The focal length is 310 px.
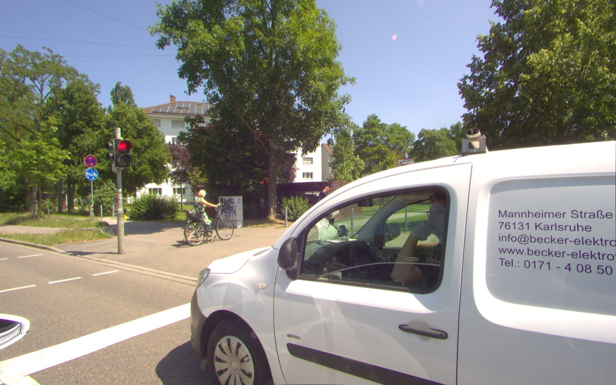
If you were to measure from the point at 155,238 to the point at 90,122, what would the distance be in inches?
1234

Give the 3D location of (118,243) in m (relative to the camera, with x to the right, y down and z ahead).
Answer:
(-6.21, 1.41, 10.29)

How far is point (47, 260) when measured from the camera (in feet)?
26.2

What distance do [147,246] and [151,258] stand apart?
6.31 feet

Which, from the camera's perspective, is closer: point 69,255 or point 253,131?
point 69,255

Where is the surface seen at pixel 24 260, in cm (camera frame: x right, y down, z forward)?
(-717, 151, 796)

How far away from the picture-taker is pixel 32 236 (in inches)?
475

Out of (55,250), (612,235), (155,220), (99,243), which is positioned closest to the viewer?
(612,235)

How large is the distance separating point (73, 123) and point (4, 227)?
71.3 ft

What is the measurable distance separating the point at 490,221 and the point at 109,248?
10.7m

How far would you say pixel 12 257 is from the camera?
8402 mm

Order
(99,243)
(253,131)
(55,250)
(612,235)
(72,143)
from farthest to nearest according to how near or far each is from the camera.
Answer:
(72,143) → (253,131) → (99,243) → (55,250) → (612,235)

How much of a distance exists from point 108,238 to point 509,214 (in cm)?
1280

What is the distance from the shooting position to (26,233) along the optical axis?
13003 millimetres

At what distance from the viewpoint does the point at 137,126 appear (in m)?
28.9

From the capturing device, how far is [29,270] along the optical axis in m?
6.78

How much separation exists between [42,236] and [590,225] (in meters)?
15.0

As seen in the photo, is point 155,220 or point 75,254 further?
point 155,220

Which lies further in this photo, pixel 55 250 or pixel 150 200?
pixel 150 200

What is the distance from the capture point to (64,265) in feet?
24.3

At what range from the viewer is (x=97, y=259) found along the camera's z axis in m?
8.11

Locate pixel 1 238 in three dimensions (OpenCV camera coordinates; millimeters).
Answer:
(-11766, 1481, 12078)

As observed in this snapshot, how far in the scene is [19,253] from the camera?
892 centimetres
